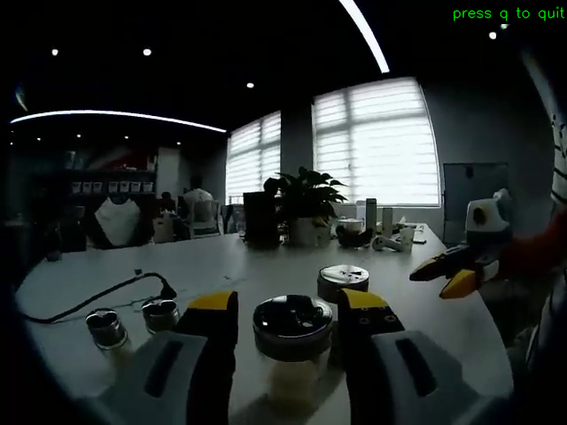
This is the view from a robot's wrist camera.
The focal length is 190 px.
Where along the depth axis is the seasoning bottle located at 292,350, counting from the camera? 0.09 m
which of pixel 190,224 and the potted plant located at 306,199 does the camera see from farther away pixel 190,224
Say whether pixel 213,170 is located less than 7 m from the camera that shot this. yes
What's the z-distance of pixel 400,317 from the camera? 0.23 m
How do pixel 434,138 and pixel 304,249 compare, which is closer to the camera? pixel 304,249
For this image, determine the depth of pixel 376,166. 2.16 m
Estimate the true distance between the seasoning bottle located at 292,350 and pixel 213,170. 5.13 m
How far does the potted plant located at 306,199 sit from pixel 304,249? 0.22 m
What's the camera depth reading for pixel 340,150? 2.46 m
